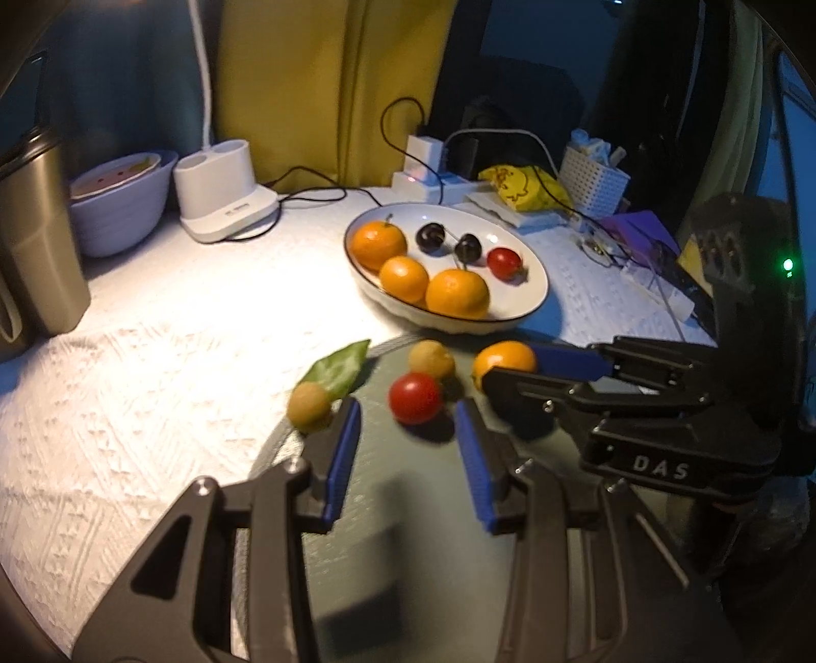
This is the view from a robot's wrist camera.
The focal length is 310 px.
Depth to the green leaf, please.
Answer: approximately 6.9 inches
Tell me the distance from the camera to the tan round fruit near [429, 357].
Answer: approximately 6.7 inches
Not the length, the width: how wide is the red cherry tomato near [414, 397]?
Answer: approximately 1.1 inches
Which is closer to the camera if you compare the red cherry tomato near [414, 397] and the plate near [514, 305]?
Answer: the red cherry tomato
